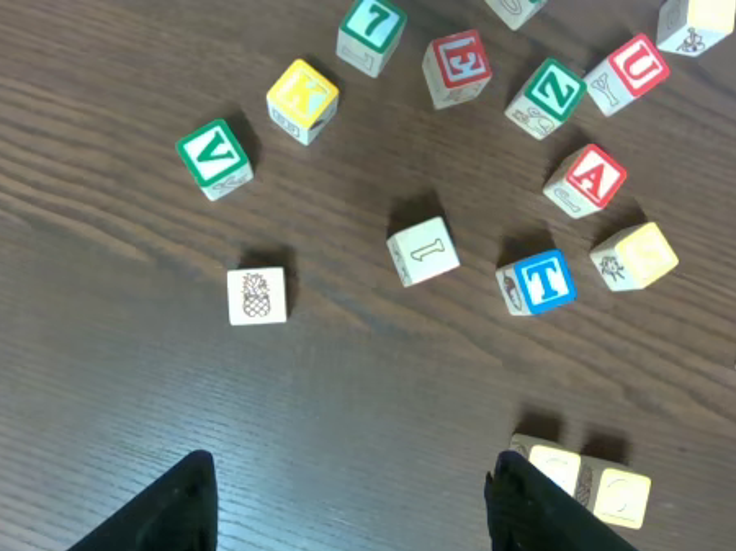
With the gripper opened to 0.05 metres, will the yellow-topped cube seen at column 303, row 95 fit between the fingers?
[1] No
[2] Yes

2

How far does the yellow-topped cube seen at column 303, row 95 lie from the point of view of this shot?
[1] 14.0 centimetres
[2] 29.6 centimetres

2

